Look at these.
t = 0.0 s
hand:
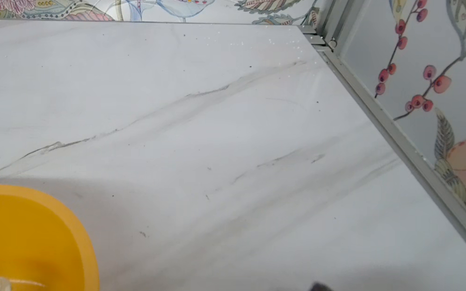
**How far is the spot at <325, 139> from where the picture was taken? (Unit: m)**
about 0.306 metres

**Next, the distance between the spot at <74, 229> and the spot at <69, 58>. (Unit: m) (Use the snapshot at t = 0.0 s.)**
about 0.255 metres

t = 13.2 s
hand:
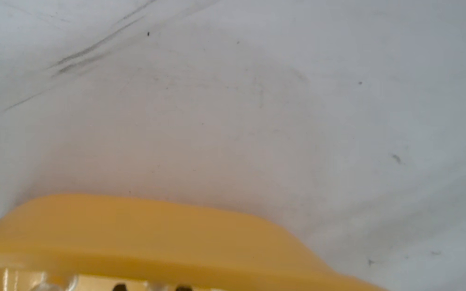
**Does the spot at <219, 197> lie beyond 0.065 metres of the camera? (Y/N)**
Y

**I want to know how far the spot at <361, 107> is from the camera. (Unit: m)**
about 0.147 metres

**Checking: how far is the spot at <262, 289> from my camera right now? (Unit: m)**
about 0.074 metres

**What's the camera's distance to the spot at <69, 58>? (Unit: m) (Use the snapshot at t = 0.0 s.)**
about 0.313 metres

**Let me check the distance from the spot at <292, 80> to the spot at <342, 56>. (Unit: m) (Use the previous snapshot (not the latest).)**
about 0.181 metres

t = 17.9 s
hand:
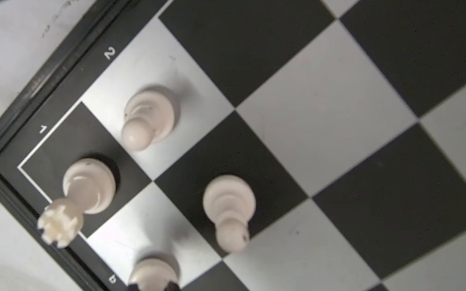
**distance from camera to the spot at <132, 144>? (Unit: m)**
about 0.077 metres

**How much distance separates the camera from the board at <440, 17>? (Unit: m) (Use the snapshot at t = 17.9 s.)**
about 0.097 metres

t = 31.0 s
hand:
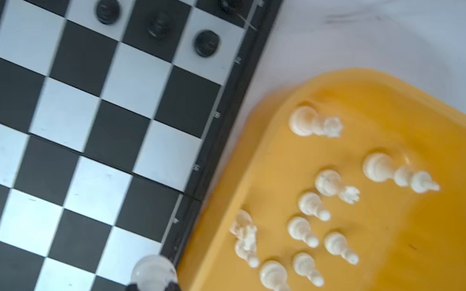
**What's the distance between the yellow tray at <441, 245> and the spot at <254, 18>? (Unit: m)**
about 0.188 metres

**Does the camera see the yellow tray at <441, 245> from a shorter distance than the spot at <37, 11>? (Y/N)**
N

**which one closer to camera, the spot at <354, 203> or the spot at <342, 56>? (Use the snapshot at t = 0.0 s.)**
the spot at <354, 203>

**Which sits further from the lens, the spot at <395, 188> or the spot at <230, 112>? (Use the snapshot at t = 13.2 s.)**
the spot at <395, 188>

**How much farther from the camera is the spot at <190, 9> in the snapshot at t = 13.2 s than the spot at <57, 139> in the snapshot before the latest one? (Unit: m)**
0.022 metres

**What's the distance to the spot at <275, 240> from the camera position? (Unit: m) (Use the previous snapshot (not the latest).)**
about 0.114 metres

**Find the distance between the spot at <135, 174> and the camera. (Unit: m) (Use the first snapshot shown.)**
about 0.231 metres

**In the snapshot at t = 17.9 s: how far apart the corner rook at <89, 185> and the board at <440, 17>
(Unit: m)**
about 0.107 metres

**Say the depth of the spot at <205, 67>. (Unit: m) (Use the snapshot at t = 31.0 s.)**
about 0.201 metres

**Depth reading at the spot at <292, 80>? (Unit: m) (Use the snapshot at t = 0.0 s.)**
about 0.361 metres

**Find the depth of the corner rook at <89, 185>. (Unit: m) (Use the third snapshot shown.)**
about 0.093 metres

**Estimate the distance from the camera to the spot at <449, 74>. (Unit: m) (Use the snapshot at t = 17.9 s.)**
about 0.102 metres

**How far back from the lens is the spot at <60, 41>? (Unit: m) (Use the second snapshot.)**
about 0.108 metres

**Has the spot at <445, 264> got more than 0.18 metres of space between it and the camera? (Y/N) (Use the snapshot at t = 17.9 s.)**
N

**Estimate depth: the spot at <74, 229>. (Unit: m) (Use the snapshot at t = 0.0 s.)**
about 0.122 metres

